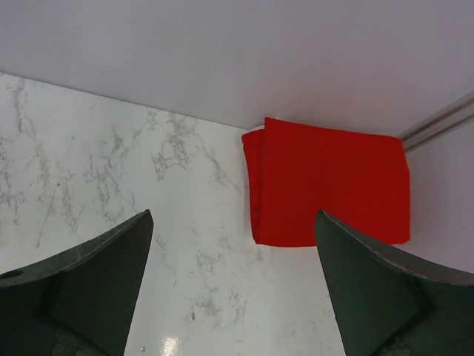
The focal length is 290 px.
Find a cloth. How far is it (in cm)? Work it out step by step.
Position in the image: (306, 170)
Edges: (248, 183), (409, 179)
Apparent span = √((409 − 248)² + (183 − 179)²) = 161 px
True span ≈ 26.2 cm
Distance = focal length × true span ÷ apparent span = 290 × 26.2 ÷ 161 = 47.2 cm
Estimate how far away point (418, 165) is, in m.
0.513
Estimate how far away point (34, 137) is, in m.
0.459
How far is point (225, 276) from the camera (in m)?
0.473
